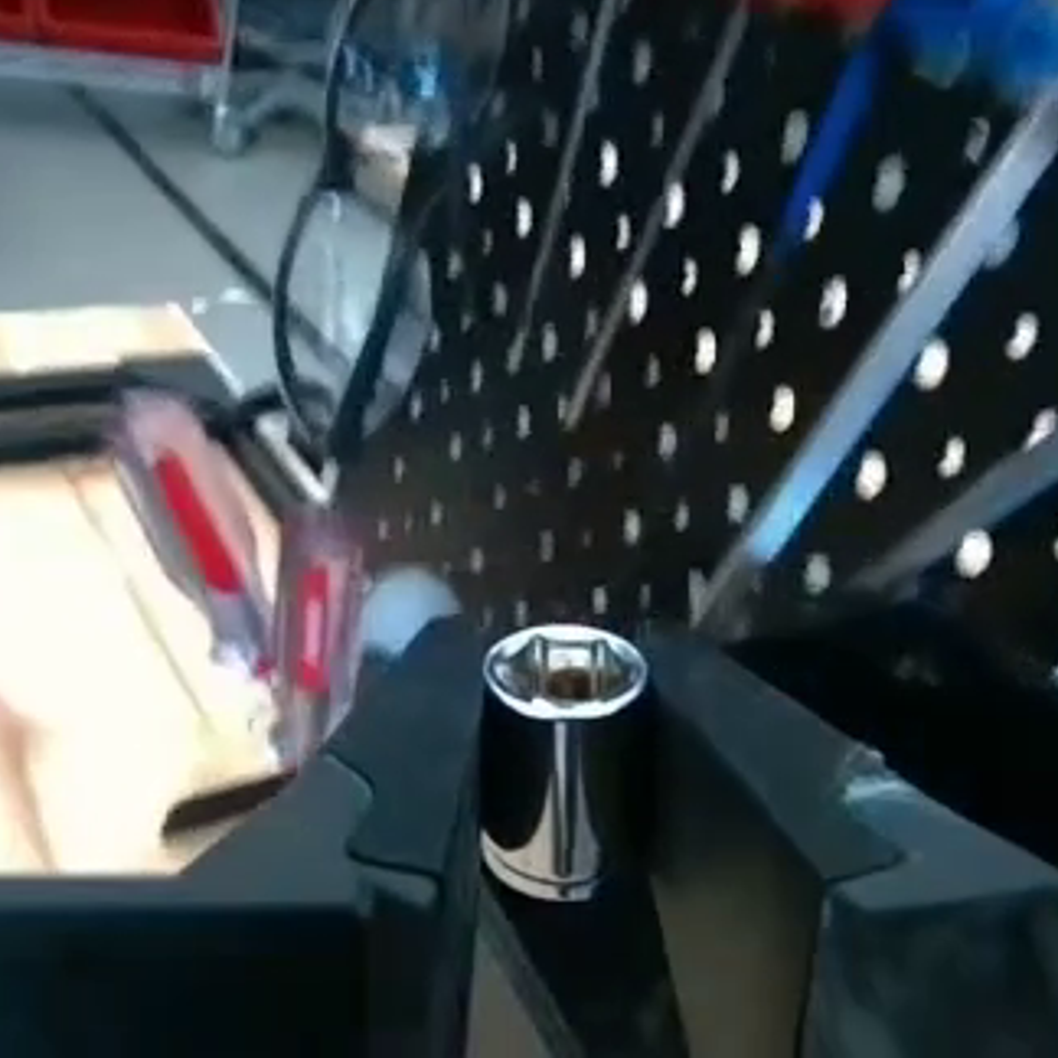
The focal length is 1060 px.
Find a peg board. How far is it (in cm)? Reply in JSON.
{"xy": [573, 524], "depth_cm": 28.9}
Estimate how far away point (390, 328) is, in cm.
35.6
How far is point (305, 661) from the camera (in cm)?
30.0
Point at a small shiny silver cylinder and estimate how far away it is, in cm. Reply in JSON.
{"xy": [566, 671], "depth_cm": 9.7}
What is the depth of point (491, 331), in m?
0.312
